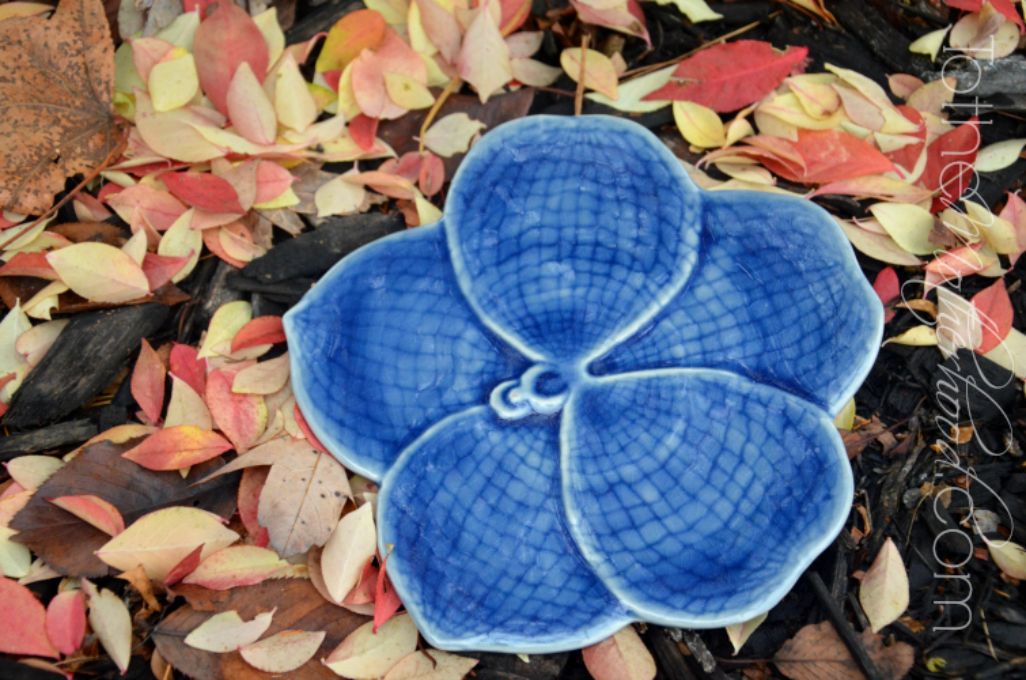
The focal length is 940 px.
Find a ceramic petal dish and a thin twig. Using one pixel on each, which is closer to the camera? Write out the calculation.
Ceramic petal dish: at (591, 389), depth ≈ 30.9 cm
Thin twig: at (685, 55), depth ≈ 37.4 cm
Depths: 30.9 < 37.4
Closer to the camera: ceramic petal dish
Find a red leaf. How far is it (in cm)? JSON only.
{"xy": [731, 75], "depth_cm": 35.7}
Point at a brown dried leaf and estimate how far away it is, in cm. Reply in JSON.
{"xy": [117, 491], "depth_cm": 31.2}
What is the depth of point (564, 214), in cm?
32.3
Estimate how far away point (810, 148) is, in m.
0.35
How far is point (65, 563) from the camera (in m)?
0.30
